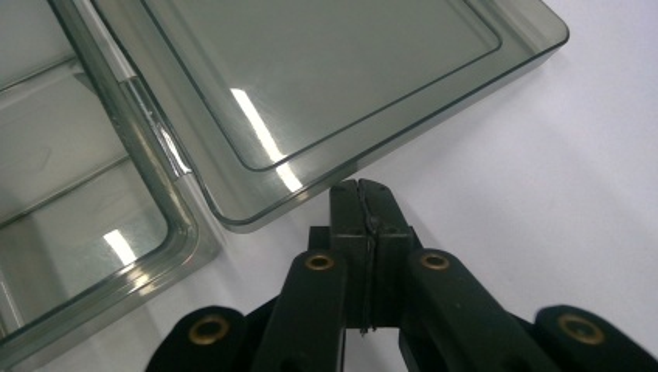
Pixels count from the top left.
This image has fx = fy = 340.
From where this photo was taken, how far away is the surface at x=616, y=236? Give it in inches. Approximately 4.3 in.
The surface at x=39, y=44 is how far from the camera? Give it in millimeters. Approximately 117 mm.
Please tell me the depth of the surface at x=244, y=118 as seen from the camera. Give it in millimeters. Approximately 120 mm.
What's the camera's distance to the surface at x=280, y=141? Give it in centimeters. Approximately 11.8 cm.
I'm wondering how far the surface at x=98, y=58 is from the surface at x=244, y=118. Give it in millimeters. Approximately 47 mm.
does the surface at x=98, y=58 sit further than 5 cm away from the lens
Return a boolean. True
